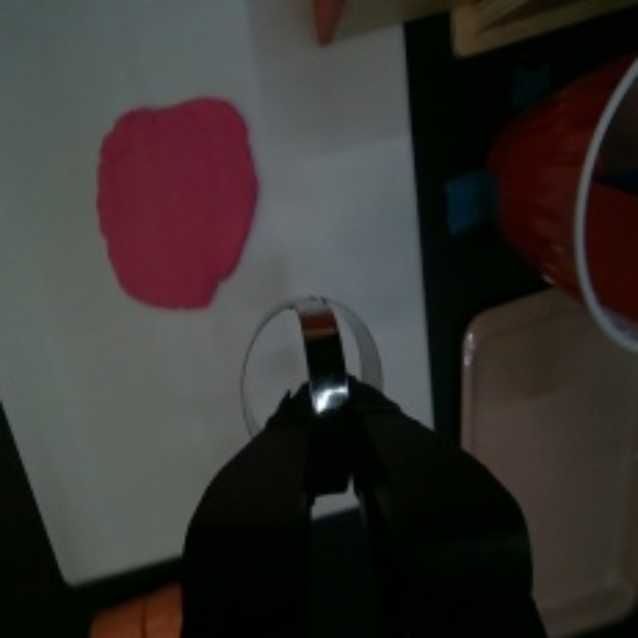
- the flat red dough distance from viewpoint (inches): 10
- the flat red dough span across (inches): 4
